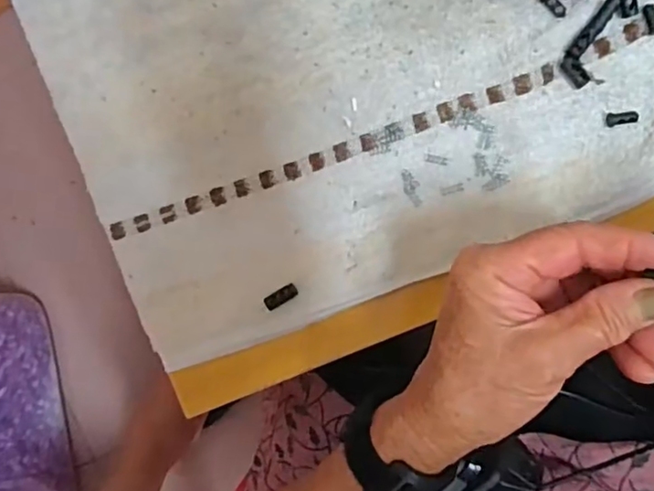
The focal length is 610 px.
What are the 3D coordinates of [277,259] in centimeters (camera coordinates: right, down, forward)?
(-3.0, 0.9, 38.7)

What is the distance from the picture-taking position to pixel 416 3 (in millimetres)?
368

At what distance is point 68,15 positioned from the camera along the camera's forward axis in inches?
16.35

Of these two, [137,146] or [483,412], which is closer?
[483,412]

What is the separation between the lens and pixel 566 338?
0.243 metres

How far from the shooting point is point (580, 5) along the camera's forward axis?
1.142 feet

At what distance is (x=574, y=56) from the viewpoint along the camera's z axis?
1.135ft

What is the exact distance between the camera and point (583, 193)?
34.8cm

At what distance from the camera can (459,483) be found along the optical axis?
309mm

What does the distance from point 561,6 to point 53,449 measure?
0.885 meters

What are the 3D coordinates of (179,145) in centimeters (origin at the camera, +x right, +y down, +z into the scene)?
(-9.3, -6.4, 40.0)

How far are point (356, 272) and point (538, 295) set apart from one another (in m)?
0.133

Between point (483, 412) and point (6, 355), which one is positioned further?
point (6, 355)

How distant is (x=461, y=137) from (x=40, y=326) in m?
0.772

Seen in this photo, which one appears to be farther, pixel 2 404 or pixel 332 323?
pixel 2 404

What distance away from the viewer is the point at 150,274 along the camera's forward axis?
404mm

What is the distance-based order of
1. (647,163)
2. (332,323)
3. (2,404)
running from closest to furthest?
1. (647,163)
2. (332,323)
3. (2,404)

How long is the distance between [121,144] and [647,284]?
32.3 centimetres

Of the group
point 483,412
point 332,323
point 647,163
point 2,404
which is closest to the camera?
point 483,412

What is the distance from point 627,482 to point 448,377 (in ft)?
0.767

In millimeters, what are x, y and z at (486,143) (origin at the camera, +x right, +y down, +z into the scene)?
(96, -61, 360)

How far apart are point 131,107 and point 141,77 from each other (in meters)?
0.020

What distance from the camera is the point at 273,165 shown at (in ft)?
1.272
